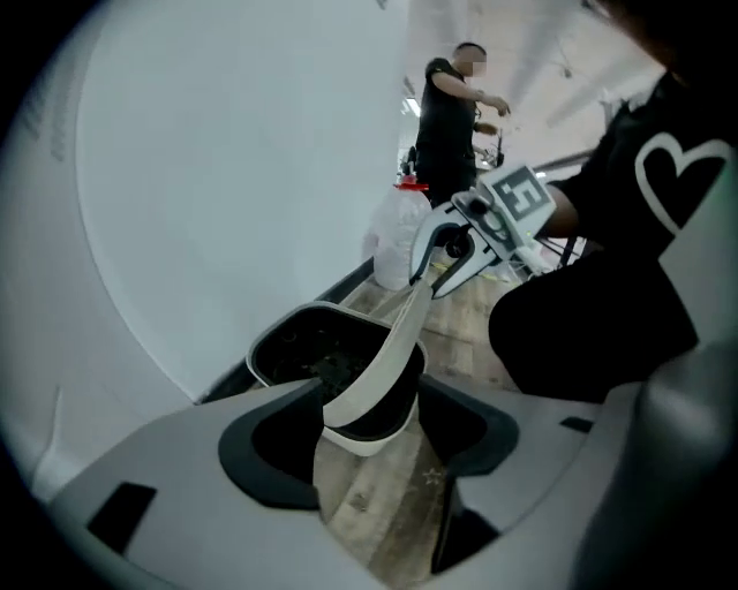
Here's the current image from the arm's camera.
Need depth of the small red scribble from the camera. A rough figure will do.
This image doesn't seem to have a small red scribble in it.
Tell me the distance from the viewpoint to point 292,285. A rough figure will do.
about 48 cm
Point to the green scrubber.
This photo doesn't show any green scrubber.
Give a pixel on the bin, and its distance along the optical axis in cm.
302,346, 34 cm
